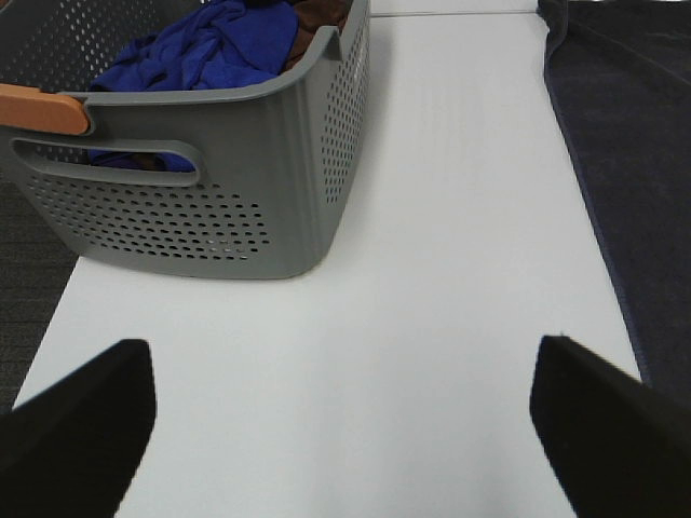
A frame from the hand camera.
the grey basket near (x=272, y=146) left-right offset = Left by 0.038 meters.
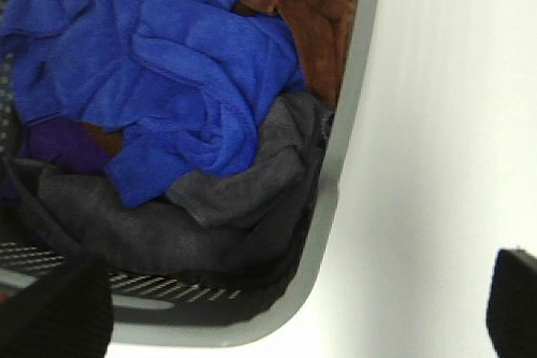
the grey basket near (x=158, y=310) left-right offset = Left by 0.072 meters.
